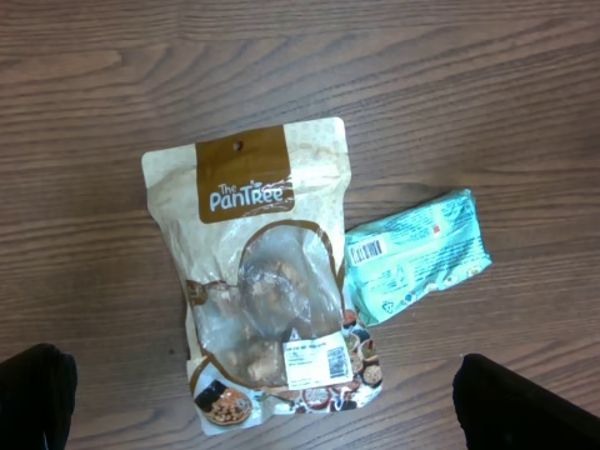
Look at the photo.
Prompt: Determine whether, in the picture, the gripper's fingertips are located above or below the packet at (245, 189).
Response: Below.

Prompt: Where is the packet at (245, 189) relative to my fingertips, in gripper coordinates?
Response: Left 0.012 m, down 0.032 m, forward 0.201 m.

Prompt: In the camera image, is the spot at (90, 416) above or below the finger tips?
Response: Below.

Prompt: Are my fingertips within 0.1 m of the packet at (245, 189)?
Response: Nope.

